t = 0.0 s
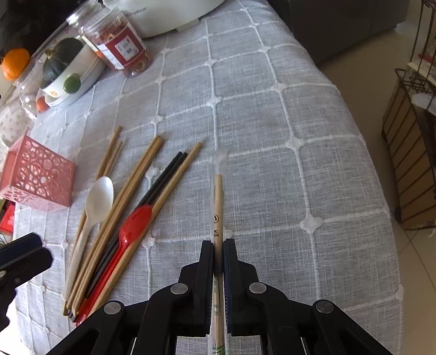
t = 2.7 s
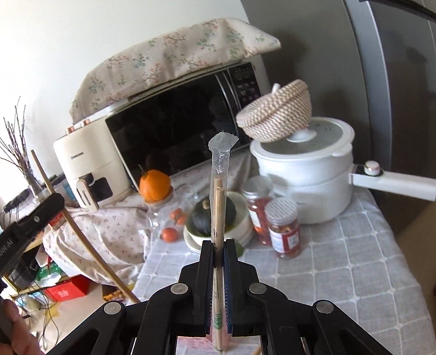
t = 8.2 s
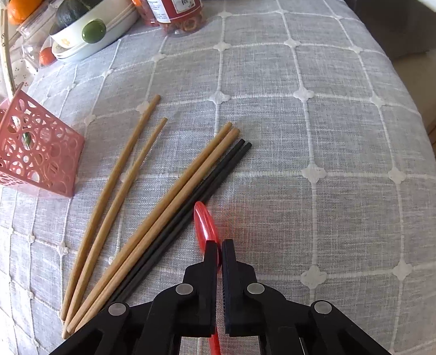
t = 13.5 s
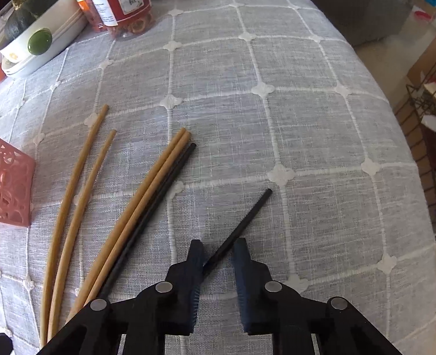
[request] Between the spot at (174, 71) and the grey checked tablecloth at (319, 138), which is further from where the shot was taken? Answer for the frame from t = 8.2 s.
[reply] spot at (174, 71)
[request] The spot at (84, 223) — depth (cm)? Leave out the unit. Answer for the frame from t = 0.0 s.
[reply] 21.5
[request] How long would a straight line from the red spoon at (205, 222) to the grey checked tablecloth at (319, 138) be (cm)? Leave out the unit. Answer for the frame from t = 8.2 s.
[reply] 10.3
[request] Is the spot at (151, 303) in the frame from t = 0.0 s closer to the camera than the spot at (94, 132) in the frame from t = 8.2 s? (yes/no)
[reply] yes
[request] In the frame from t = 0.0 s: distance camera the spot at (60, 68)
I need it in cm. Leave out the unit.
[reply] 26.6
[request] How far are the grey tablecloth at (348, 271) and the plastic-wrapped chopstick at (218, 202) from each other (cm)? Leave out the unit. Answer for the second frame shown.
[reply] 34.2
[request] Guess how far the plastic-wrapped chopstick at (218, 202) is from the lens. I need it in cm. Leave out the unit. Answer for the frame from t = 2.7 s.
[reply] 12.6
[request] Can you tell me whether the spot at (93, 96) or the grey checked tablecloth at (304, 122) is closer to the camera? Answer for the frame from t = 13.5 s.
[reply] grey checked tablecloth at (304, 122)
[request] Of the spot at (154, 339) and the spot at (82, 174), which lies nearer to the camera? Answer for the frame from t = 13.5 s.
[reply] spot at (154, 339)
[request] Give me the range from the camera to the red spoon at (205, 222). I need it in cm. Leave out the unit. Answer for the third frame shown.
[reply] 12.9
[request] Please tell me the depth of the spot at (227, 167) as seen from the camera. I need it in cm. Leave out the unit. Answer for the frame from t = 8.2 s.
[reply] 14.8
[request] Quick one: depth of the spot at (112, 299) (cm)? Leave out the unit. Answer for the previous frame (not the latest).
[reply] 13.1
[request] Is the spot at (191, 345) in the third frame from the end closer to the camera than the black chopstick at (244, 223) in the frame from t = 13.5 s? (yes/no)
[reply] no
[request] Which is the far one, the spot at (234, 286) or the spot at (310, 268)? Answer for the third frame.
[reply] spot at (310, 268)
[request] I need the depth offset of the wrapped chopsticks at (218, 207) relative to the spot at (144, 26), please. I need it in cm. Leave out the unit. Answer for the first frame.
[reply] -15.1
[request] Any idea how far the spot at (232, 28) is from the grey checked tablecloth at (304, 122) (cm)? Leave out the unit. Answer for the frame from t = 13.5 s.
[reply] 12.9
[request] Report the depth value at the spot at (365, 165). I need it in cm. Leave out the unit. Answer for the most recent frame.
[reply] 12.9
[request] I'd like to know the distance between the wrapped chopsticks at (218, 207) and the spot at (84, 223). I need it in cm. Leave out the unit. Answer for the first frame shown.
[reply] 18.8
